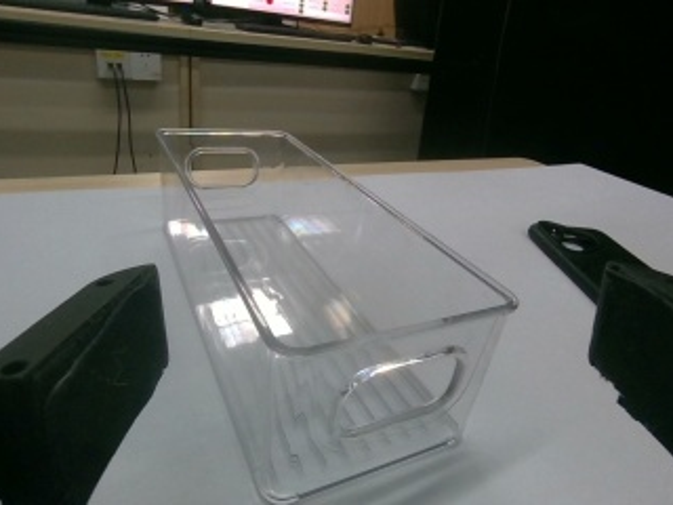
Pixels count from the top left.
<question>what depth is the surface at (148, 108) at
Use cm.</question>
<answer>about 140.7 cm</answer>
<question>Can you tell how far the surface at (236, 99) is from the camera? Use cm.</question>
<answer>about 156.0 cm</answer>
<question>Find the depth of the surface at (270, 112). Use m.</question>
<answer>about 1.644 m</answer>
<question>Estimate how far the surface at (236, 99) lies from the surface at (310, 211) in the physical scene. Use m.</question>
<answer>about 1.363 m</answer>
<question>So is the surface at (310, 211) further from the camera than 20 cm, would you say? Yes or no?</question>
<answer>yes</answer>
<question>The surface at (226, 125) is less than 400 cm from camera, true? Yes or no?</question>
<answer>yes</answer>
